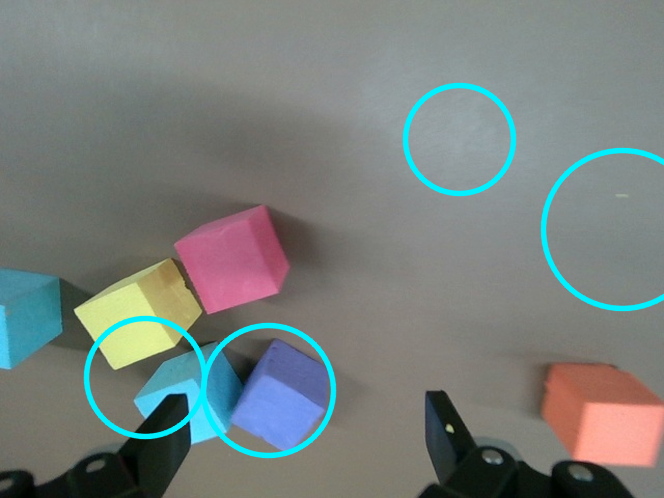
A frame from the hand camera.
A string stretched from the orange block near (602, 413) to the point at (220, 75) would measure forty centimetres.
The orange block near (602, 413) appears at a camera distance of thirty-one centimetres.
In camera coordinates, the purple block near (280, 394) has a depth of thirty-three centimetres.
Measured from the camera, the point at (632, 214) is thirty-two centimetres away.
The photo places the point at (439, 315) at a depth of thirty-six centimetres.
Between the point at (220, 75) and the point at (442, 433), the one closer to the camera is the point at (442, 433).
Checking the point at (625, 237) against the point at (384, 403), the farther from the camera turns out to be the point at (384, 403).
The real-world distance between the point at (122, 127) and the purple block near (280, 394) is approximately twenty-five centimetres.
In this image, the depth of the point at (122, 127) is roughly thirty-two centimetres.
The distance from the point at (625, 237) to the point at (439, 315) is sixteen centimetres.
